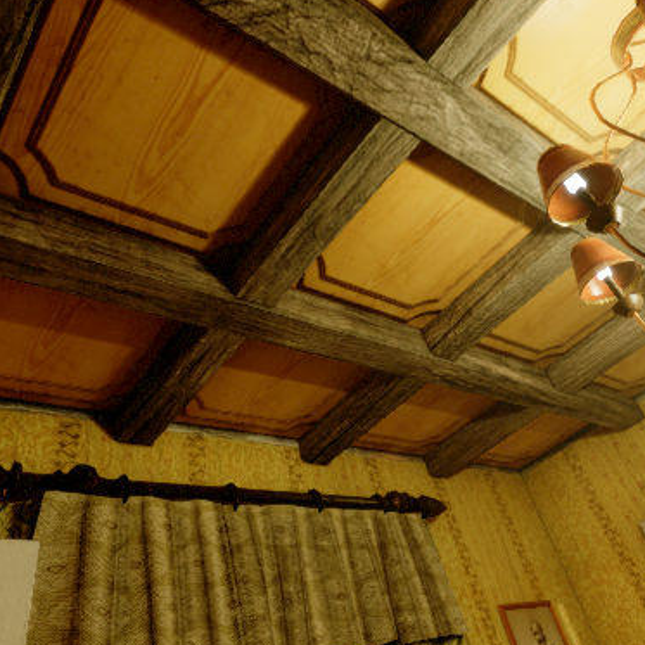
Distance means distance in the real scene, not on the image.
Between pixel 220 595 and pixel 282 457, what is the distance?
758 millimetres

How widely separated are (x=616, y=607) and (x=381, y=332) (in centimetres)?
225

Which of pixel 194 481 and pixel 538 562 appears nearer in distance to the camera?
pixel 194 481

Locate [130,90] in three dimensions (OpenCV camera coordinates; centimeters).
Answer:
(-43, -53, 121)

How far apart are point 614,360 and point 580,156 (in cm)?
178

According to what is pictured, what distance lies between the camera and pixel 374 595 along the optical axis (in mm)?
2215

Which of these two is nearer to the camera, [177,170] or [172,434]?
[177,170]

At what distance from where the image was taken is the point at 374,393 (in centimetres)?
235

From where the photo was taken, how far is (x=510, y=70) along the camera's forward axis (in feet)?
4.42

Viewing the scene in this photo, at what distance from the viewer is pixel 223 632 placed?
6.02 feet

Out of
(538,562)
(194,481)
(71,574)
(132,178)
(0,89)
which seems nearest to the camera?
(0,89)

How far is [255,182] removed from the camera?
1477 mm

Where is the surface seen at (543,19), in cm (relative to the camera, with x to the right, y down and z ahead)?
(54, -74, 125)

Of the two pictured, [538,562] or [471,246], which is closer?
[471,246]

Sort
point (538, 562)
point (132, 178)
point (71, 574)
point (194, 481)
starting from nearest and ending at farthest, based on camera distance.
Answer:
point (132, 178) → point (71, 574) → point (194, 481) → point (538, 562)

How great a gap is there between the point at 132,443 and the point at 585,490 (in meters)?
2.57

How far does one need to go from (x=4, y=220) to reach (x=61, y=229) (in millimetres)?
128

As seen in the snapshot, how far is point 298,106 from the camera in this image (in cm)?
132

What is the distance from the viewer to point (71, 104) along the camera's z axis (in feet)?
3.97

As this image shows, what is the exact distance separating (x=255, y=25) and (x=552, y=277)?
136 centimetres

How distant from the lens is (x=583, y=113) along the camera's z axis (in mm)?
1504

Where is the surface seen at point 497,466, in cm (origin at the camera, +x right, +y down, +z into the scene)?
(110, 87, 355)

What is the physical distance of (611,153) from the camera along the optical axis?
5.41 ft
